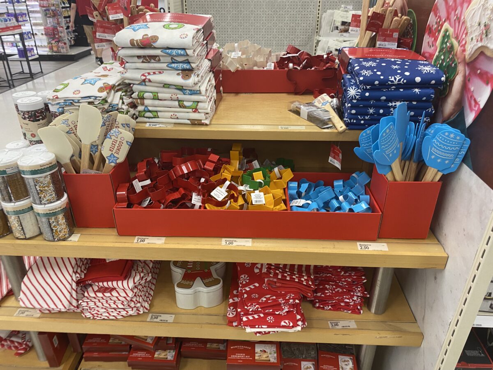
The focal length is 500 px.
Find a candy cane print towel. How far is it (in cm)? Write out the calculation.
Location: (160, 35)
Edges: (115, 36), (202, 35)
Span in pixels = sqrt((202 - 115)**2 + (36 - 35)**2) = 87 px
True span ~ 19.4 cm
Distance from the camera = focal length * true span / span in pixels = 500 * 19.4 / 87 = 111.5 cm
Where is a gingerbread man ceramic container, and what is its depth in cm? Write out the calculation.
Location: (197, 283)
Edges: (172, 280), (222, 285)
Span in pixels = sqrt((222 - 172)**2 + (285 - 280)**2) = 50 px
True span ~ 13.2 cm
Distance from the camera = focal length * true span / span in pixels = 500 * 13.2 / 50 = 132.0 cm
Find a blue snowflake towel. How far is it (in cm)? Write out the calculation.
Location: (395, 73)
Edges: (347, 70), (444, 76)
Span in pixels = sqrt((444 - 347)**2 + (76 - 70)**2) = 97 px
True span ~ 20.9 cm
Distance from the camera = focal length * true span / span in pixels = 500 * 20.9 / 97 = 107.7 cm
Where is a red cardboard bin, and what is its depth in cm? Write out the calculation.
Location: (254, 219)
Edges: (116, 223), (379, 219)
Span in pixels = sqrt((379 - 116)**2 + (223 - 219)**2) = 263 px
True span ~ 59.0 cm
Distance from the camera = focal length * true span / span in pixels = 500 * 59.0 / 263 = 112.2 cm
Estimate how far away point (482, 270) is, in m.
0.949
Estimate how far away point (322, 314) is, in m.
1.286
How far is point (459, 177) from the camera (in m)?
1.024
